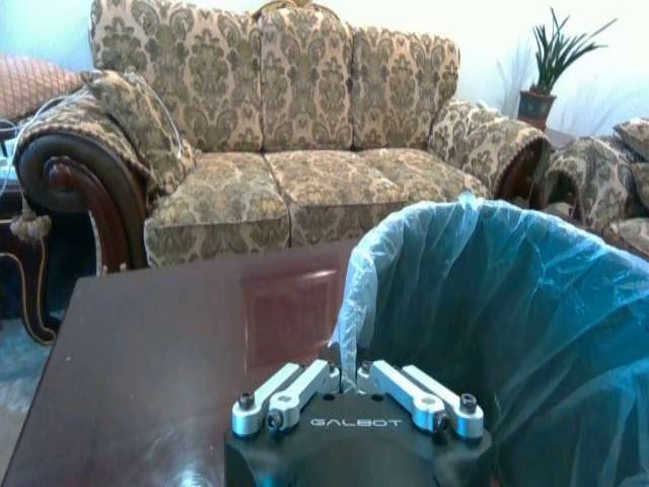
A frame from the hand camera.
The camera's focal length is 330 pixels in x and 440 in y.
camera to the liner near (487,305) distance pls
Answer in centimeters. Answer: 29.2 centimeters
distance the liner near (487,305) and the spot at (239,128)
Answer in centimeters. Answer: 155.8 centimeters
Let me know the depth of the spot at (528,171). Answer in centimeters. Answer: 172.9 centimeters
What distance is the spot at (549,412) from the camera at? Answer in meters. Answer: 0.262 meters
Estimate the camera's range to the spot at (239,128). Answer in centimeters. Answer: 165.4 centimeters
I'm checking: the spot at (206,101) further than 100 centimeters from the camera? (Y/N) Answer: Y
